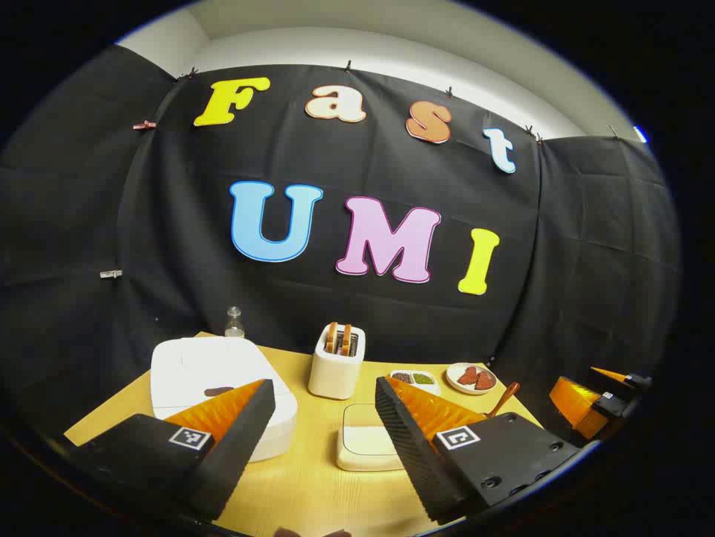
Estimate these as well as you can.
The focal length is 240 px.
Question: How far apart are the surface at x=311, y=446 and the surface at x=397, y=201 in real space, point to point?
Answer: 33.4 in.

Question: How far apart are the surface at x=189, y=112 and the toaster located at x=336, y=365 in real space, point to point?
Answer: 47.2 in.

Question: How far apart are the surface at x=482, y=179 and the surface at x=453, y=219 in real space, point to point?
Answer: 10.1 in.

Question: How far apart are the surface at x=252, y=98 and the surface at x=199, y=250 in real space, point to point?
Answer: 29.1 in.

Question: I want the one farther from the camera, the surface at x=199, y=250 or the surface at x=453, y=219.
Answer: The surface at x=453, y=219.

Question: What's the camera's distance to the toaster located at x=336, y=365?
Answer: 20.6 in.

